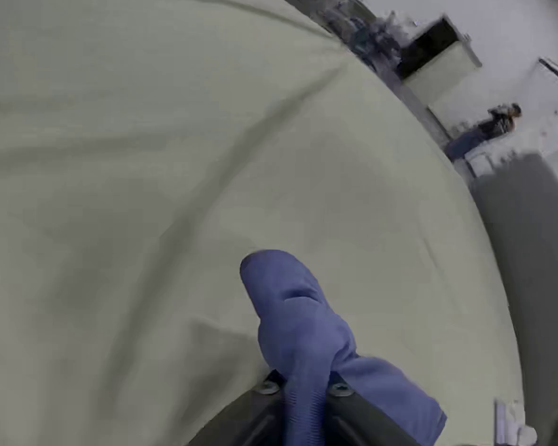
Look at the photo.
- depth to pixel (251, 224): 10.0 inches
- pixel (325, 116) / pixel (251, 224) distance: 12.2 inches
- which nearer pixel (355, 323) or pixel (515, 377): pixel (355, 323)
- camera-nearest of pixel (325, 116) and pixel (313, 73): pixel (325, 116)
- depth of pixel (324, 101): 19.8 inches
